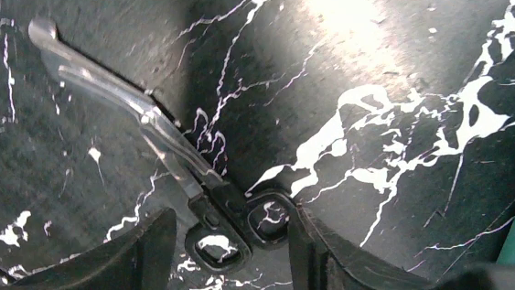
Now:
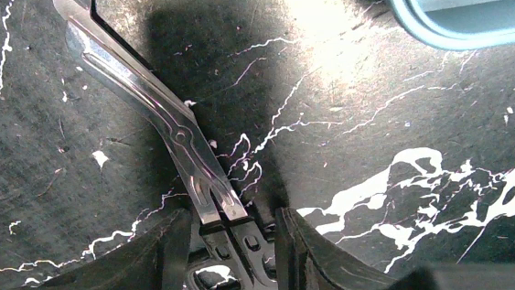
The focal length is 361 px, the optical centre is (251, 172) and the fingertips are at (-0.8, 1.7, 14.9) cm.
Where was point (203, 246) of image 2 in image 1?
[196, 218]
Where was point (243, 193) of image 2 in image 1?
[216, 163]
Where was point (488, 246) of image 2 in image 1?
[476, 174]
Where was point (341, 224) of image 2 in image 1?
[314, 177]
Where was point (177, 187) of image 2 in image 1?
[160, 168]
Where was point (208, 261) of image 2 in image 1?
[203, 232]
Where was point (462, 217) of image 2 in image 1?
[433, 147]
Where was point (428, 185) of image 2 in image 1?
[383, 121]
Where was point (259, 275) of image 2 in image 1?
[254, 240]
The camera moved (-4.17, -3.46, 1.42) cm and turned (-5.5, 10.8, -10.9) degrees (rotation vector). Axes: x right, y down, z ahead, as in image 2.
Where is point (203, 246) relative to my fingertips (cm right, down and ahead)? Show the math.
Match in image 1: (196, 218)
Lens distortion: small
With the camera's turn undone = (196, 218) rotated by (5.5, -10.8, 10.9) degrees = (120, 166)
Disparity in x = 120 - 203 = -83 px
Pixels from centre = 120 - 251 = -131 px
Depth = (focal length * move right - pixels from centre * move ahead) / disparity = (361 * (-4.17) - (-131) * 1.42) / (-83) = (-1505.37 - (-186.02)) / (-83) = -1319.35 / (-83) = 15.9 cm
Right of the camera = (x - centre x) * depth / focal length = (203 - 251) * 15.9 / 361 = -2.1 cm
Down from the camera = (y - centre y) * depth / focal length = (246 - 172) * 15.9 / 361 = 3.3 cm
Offset = (right, down, depth) - fingertips = (-2.1, 3.3, 15.9) - (-0.8, 1.7, 14.9) = (-1.3, 1.6, 1.0) cm
Between the fingers? maybe
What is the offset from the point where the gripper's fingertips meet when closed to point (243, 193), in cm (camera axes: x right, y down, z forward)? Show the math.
Match in image 1: (216, 163)
Lens distortion: small
With the camera's turn undone = (216, 163) rotated by (5.5, -10.8, 10.9) degrees = (151, 114)
Disparity in x = 151 - 243 = -92 px
Pixels from centre = 151 - 251 = -100 px
Depth = (focal length * move right - pixels from centre * move ahead) / disparity = (361 * (-4.17) - (-100) * 1.42) / (-92) = (-1505.37 - (-142)) / (-92) = -1363.37 / (-92) = 14.8 cm
Right of the camera = (x - centre x) * depth / focal length = (243 - 251) * 14.8 / 361 = -0.3 cm
Down from the camera = (y - centre y) * depth / focal length = (193 - 172) * 14.8 / 361 = 0.9 cm
Offset = (right, down, depth) - fingertips = (-0.3, 0.9, 14.8) - (-0.8, 1.7, 14.9) = (0.5, -0.8, -0.1) cm
Between the fingers? maybe
